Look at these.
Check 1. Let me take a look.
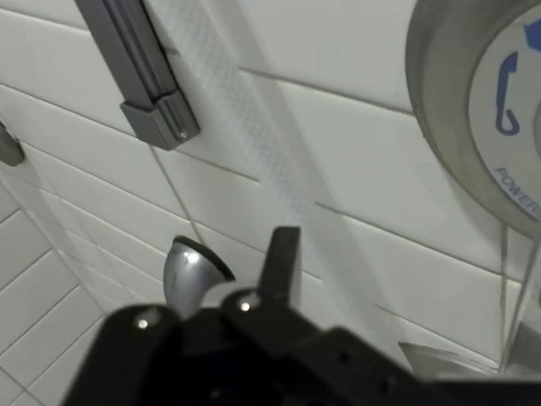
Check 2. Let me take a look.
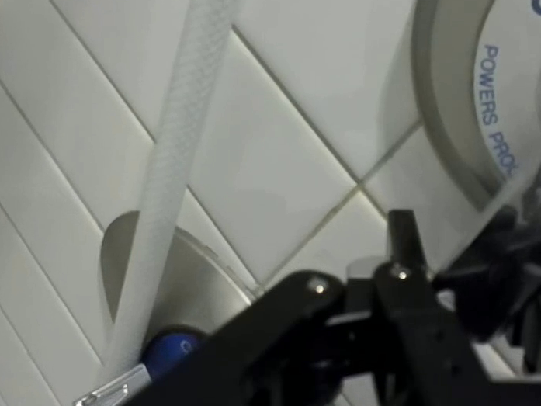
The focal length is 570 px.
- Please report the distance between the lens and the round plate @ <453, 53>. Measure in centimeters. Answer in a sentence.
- It's about 15.9 cm away.
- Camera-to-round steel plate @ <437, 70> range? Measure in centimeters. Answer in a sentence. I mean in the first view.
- It's roughly 16.7 cm from the lens.
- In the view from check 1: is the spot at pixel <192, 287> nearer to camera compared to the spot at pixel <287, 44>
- Nope.
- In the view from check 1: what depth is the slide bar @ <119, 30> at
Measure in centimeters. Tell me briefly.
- Roughly 26.7 cm.
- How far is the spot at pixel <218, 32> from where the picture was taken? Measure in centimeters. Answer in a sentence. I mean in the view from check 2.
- The camera is 21.7 cm from the spot at pixel <218, 32>.
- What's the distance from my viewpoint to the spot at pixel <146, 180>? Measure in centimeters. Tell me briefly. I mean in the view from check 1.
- 42.4 cm or so.
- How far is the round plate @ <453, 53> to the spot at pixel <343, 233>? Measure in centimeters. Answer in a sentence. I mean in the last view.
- That's roughly 8.1 cm.
